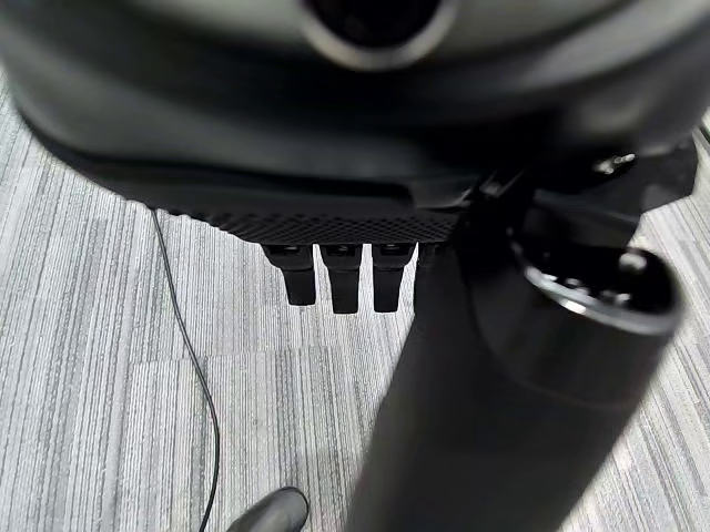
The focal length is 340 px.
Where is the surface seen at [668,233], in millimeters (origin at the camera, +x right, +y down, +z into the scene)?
(813, -125, 918)

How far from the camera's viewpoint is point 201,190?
5.7 centimetres

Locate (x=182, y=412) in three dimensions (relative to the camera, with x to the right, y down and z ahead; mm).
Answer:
(-336, 239, 600)

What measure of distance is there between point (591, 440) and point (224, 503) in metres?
0.645

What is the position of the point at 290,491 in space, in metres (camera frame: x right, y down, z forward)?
(-0.132, 0.347, 0.549)

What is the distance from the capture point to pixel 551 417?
0.060 m

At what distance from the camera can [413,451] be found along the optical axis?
0.081 m

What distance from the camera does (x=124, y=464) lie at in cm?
55.9

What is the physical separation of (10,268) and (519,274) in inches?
36.20

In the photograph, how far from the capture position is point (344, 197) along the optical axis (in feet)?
0.205

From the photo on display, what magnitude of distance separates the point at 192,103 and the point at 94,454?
2.416 feet

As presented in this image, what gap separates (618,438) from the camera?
0.229 feet

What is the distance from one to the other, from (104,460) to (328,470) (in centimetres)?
37.1

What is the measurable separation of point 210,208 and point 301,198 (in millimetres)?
17

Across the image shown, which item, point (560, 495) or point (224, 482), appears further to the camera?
point (224, 482)

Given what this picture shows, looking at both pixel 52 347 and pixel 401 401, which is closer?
pixel 401 401

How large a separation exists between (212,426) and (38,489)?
266mm

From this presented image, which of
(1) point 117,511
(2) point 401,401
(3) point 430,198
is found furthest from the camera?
(1) point 117,511

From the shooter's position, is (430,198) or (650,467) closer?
(430,198)

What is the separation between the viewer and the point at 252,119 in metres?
0.048

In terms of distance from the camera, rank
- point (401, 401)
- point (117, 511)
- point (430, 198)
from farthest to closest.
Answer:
point (117, 511)
point (401, 401)
point (430, 198)

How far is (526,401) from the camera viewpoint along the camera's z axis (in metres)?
0.060

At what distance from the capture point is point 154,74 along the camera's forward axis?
1.70 inches
